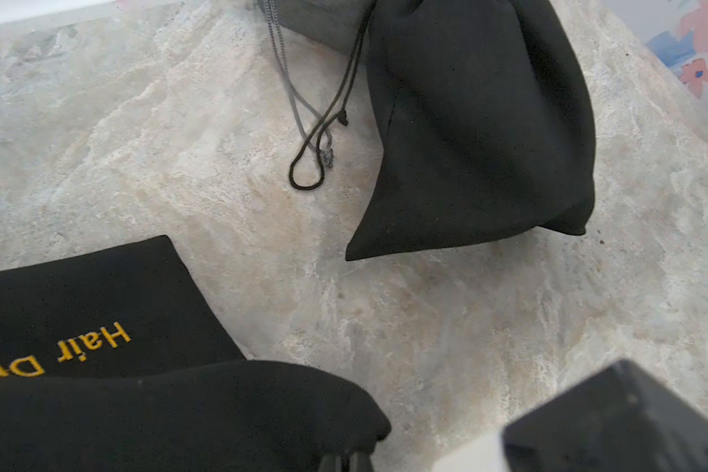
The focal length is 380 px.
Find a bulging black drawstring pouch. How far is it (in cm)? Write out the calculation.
Location: (475, 76)
Edges: (374, 113), (593, 115)
Span in pixels = √((593 − 374)² + (115 − 113)²) = 219 px
True span ≈ 14.6 cm
Depth = focal length × true span ÷ span in pixels = 380 × 14.6 ÷ 219 = 25.3 cm
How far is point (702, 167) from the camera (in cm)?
41.8
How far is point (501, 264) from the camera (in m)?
0.324
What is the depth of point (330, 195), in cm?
32.0
